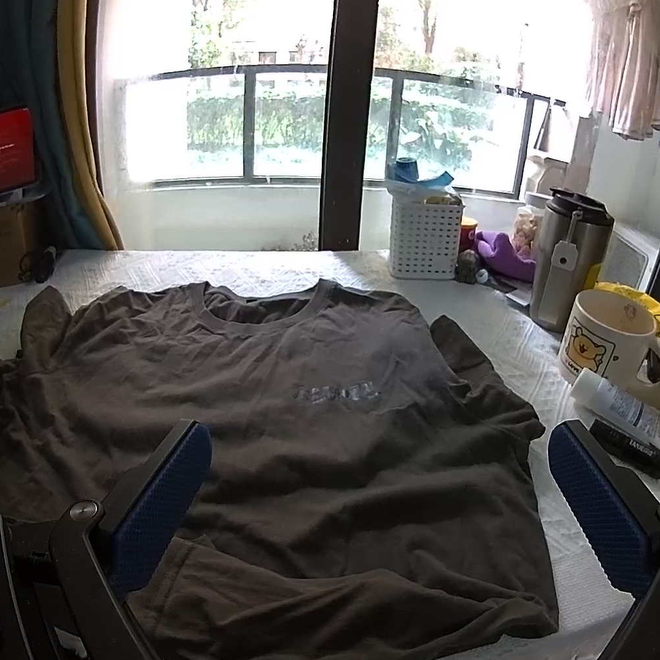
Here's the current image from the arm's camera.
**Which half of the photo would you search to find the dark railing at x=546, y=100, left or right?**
right

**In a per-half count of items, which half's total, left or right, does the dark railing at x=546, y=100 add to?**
right

